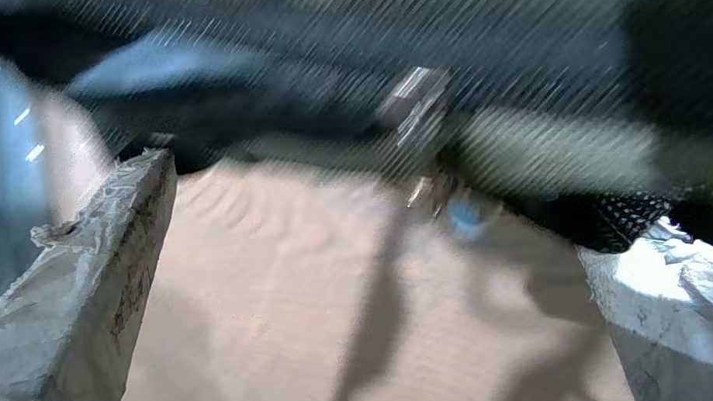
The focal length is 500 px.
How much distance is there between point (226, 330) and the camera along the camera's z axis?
14.64 inches

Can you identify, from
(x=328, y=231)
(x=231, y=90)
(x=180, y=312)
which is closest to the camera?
(x=231, y=90)

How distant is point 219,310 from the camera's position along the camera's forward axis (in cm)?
37.2

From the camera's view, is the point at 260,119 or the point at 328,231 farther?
the point at 328,231

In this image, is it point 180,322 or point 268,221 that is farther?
point 180,322

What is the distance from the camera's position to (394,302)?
28.3 centimetres

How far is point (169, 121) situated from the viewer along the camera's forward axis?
10.5 centimetres

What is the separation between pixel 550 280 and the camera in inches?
9.19

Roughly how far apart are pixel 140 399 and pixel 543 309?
1.305 feet

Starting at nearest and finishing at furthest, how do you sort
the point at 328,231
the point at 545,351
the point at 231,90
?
the point at 231,90, the point at 545,351, the point at 328,231

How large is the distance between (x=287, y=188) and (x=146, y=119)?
0.681 feet

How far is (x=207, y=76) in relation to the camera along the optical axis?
0.096 meters

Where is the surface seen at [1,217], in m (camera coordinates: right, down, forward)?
(-0.358, 0.017, 0.480)

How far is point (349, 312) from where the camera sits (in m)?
0.302

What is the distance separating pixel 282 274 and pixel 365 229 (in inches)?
2.98

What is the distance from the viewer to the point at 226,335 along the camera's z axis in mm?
373

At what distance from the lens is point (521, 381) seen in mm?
250

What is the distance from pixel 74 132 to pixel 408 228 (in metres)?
0.353

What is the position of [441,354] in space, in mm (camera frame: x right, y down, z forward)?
(45, 83, 272)

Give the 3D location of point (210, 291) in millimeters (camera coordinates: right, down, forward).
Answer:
(-111, 69, 375)

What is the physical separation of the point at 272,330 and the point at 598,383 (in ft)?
0.659

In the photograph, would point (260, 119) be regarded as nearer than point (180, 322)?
Yes

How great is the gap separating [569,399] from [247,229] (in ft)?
0.700
